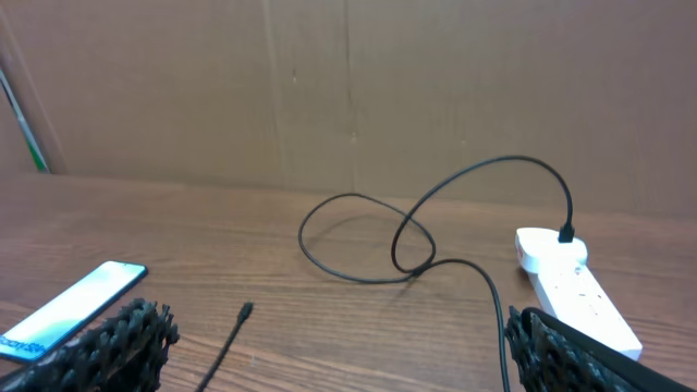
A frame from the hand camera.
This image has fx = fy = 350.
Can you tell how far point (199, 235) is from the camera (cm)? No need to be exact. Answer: From where the picture was taken, point (199, 235) is about 58cm away.
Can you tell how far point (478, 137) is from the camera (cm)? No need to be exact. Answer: From where the picture was taken, point (478, 137) is about 58cm away.
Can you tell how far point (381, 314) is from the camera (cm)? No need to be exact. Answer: From where the picture was taken, point (381, 314) is about 40cm away.
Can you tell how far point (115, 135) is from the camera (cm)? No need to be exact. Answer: From where the picture was taken, point (115, 135) is about 81cm away.
